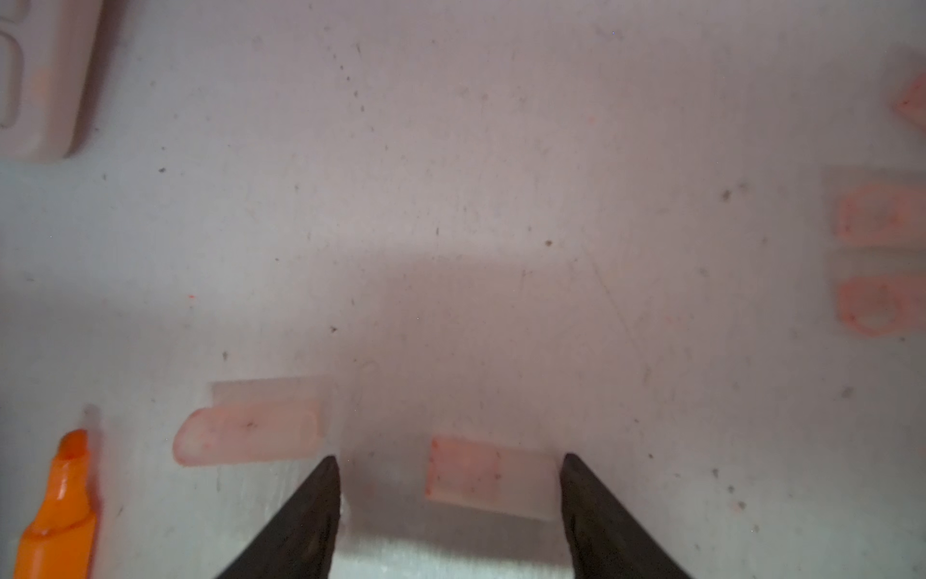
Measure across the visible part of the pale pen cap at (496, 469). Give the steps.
True size ~ 1.9 cm
Edge pixels: (490, 511), (501, 446)
Apparent size = sqrt((501 - 490)**2 + (511 - 446)**2) = 66 px
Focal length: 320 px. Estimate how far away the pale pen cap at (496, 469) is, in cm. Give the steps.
Depth = focal length * true size / apparent size = 320 * 1.9 / 66 = 9.2 cm
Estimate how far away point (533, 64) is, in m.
0.10
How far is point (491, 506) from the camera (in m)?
0.10
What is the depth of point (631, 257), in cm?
9.6
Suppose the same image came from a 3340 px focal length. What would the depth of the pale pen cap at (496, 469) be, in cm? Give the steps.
Depth = focal length * true size / apparent size = 3340 * 1.9 / 66 = 96.2 cm
